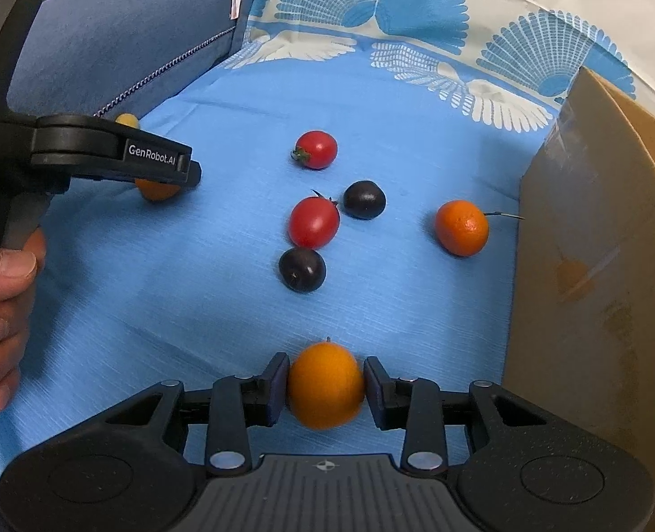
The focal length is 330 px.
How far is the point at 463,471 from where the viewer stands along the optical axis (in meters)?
0.050

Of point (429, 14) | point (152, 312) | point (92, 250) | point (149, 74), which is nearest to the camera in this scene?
point (152, 312)

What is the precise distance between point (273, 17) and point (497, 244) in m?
0.452

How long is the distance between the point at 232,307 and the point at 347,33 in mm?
440

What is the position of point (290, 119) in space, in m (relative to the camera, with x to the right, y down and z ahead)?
(-0.034, -0.138, 0.293)

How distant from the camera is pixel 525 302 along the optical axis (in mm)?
187

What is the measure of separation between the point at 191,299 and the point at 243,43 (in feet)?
1.469

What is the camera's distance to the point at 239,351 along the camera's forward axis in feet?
0.558

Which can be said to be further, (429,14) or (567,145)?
(429,14)

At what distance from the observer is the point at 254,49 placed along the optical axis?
1.374ft

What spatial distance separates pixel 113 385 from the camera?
14.9cm

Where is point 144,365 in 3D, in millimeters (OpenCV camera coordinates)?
(-101, 53, 159)

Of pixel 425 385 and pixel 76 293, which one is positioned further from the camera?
pixel 76 293

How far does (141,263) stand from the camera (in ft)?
0.642

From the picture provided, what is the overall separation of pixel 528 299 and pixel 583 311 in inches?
2.48

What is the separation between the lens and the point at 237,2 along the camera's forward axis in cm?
36.1

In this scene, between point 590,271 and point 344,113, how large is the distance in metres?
0.257

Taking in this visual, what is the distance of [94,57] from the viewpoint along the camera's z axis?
206 mm

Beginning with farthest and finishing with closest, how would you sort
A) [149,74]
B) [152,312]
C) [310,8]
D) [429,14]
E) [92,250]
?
[310,8] > [429,14] > [149,74] > [92,250] > [152,312]

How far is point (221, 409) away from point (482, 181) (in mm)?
280

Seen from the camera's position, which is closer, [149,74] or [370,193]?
[370,193]

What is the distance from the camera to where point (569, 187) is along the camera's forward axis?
0.171 meters

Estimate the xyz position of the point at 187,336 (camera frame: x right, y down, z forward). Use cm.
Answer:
(-7.8, 3.8, 17.1)
